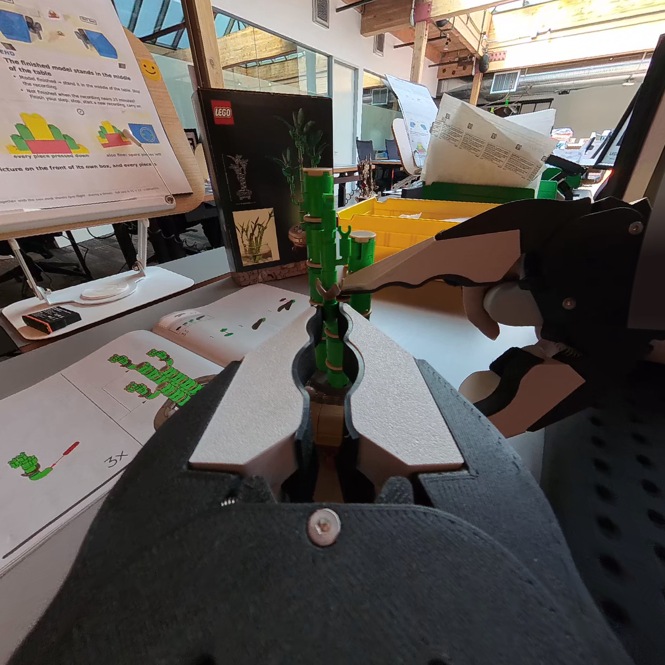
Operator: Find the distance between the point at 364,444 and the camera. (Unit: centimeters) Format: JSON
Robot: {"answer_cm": 6.9}
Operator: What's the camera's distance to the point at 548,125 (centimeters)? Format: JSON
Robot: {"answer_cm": 59.3}
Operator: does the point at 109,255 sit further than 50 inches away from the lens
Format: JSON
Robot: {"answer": true}
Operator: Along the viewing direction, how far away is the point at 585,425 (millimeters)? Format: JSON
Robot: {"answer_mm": 210}
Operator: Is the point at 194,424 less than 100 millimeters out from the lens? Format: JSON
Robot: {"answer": true}
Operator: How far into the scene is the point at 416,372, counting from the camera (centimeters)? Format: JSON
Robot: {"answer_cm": 9.0}
